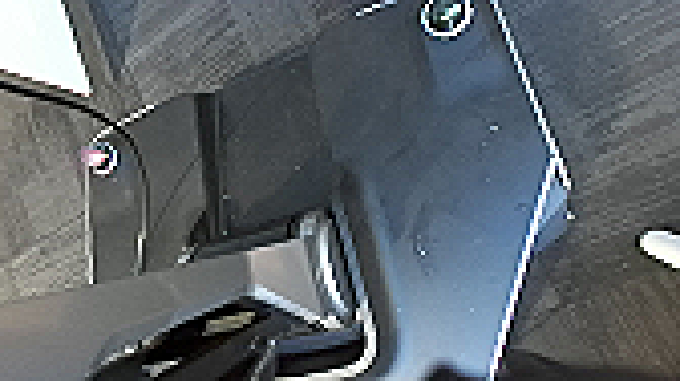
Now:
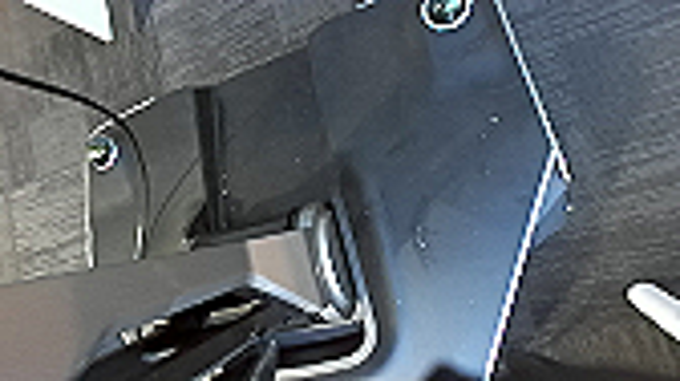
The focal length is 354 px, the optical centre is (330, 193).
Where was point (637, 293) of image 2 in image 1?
[649, 241]
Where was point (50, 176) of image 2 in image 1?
[49, 237]
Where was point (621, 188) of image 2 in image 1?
[609, 142]
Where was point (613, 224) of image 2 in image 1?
[610, 179]
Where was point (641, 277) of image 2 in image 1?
[650, 225]
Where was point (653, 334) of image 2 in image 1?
[675, 280]
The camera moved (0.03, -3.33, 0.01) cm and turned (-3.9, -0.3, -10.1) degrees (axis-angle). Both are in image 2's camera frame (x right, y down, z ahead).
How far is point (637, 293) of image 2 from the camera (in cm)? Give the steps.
Match in image 1: (649, 241)
Lens distortion: small
Without the rotation = (649, 241) rotated by (3.9, 0.3, 10.1) degrees = (637, 272)
Parallax in y = 272 − 293 = -21 px
Pixels from centre = 272 − 193 = 79 px
Depth = (focal length × move down − pixels from centre × move ahead) ÷ parallax = (354 × (-3.33) − 79 × 0.01) ÷ (-21) = (-1178.82 − 0.79) ÷ (-21) = -1179.61 ÷ (-21) = 56.2 cm
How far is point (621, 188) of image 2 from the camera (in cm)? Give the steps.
Match in image 1: (609, 142)
Lens distortion: small
Without the rotation = (609, 142) rotated by (3.9, 0.3, 10.1) degrees = (621, 168)
Parallax in y = 168 − 188 = -20 px
Pixels from centre = 168 − 193 = -25 px
Depth = (focal length × move down − pixels from centre × move ahead) ÷ parallax = (354 × (-3.33) − (-25) × 0.01) ÷ (-20) = (-1178.82 − (-0.25)) ÷ (-20) = -1178.57 ÷ (-20) = 58.9 cm
